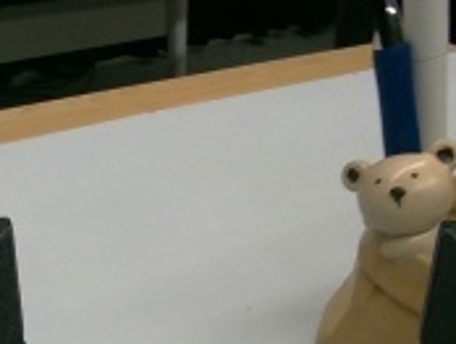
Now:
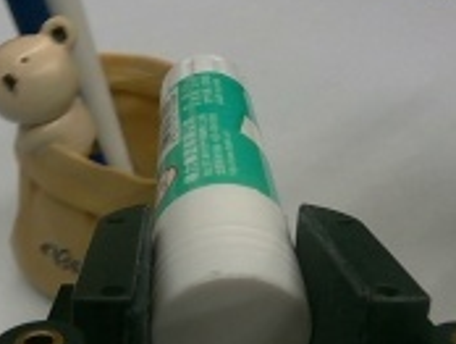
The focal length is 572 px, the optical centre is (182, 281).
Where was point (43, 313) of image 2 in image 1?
out of view
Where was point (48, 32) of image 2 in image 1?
[433, 152]
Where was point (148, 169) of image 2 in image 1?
out of view
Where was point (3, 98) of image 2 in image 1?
[384, 208]
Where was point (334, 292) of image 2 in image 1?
on the gripper
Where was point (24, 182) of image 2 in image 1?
[363, 286]
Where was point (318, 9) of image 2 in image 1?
out of view
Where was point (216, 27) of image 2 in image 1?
out of view
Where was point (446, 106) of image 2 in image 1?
out of view
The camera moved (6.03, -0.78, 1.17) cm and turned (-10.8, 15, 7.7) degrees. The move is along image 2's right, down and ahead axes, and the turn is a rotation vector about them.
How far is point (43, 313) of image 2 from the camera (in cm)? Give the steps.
Match in image 1: out of view, so can't triangulate
Depth ≈ 22.5 cm
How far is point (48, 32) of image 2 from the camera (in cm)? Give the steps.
Match in image 1: (433, 152)
Lens distortion: small
Corrected for the turn = (433, 152) rotated by (10.8, -15, -7.7) degrees = (254, 23)
Shift in x = 254 - 48 = 206 px
Pixels from centre = 254 - 182 = 72 px
Depth = (focal length * move right - pixels from centre * move ahead) / shift = (572 * 6.03 - 72 * 1.17) / 206 = (3449.16 - 84.24) / 206 = 3364.92 / 206 = 16.3 cm
